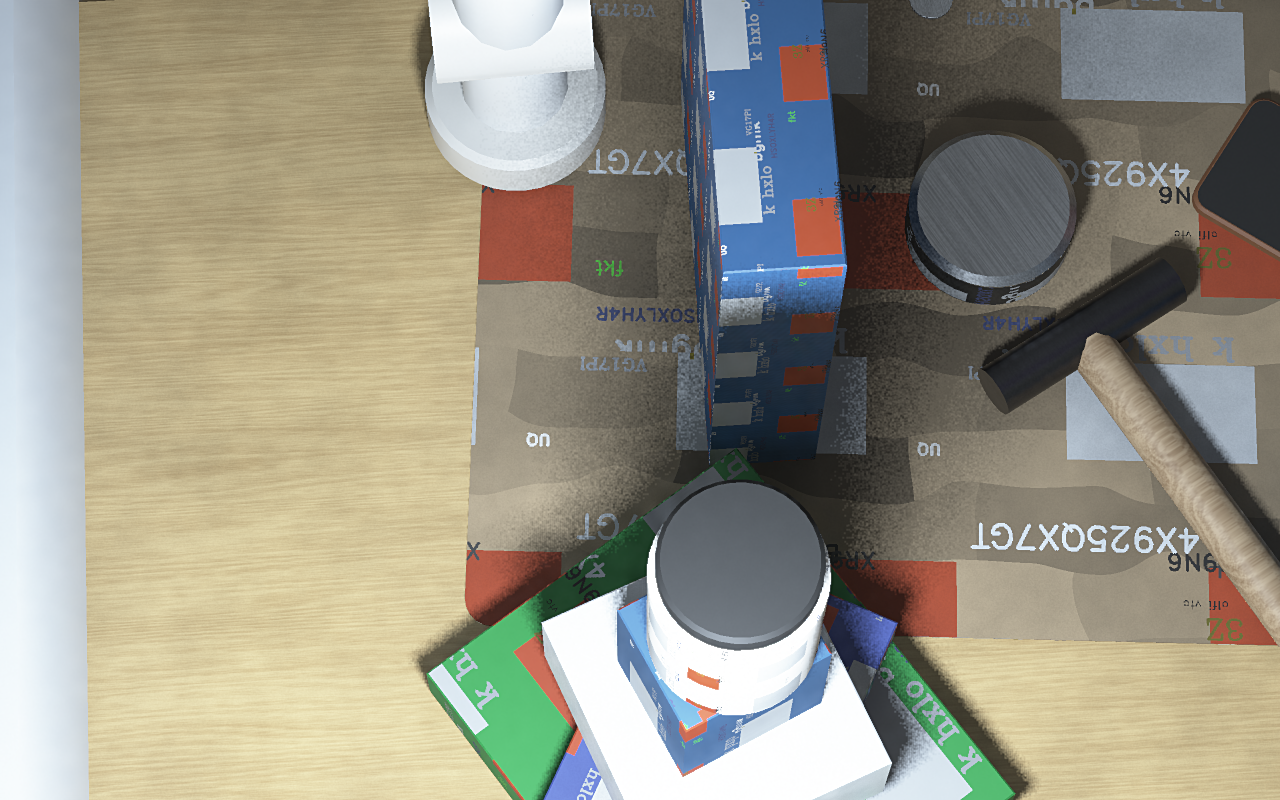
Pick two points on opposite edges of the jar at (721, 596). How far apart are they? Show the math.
Physical size ≈ 7.2 cm
Opposite edges: (647, 595), (827, 598)
Size in pixels = √((827 − 647)² + (598 − 595)²) = 180 px
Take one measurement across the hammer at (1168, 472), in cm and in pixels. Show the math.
Physical size ≈ 19.1 cm
Opposite edges: (1068, 313), (1273, 639)
Size in pixels = √((1273 − 1068)² + (639 − 313)²) = 385 px
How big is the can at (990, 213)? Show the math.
Physical size ≈ 8.9 cm
Opposite edges: (973, 303), (1007, 132)
Size in pixels = √((1007 − 973)² + (303 − 132)²) = 174 px
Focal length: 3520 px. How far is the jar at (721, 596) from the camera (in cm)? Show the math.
Depth = focal length × physical size ÷ size in pixels = 3520 × 7.2 ÷ 180 = 140.8 cm
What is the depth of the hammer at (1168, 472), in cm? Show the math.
Depth = focal length × physical size ÷ size in pixels = 3520 × 19.1 ÷ 385 = 174.6 cm
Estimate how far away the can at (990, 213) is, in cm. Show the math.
Depth = focal length × physical size ÷ size in pixels = 3520 × 8.9 ÷ 174 = 180.0 cm
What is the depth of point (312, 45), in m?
1.84
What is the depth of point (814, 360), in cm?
162.0
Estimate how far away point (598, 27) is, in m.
1.84
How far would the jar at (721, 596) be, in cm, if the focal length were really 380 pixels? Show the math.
Depth = focal length × physical size ÷ size in pixels = 380 × 7.2 ÷ 180 = 15.2 cm
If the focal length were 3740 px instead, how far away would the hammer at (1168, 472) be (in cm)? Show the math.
Depth = focal length × physical size ÷ size in pixels = 3740 × 19.1 ÷ 385 = 185.5 cm
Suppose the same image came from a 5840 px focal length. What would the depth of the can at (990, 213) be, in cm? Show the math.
Depth = focal length × physical size ÷ size in pixels = 5840 × 8.9 ÷ 174 = 298.7 cm
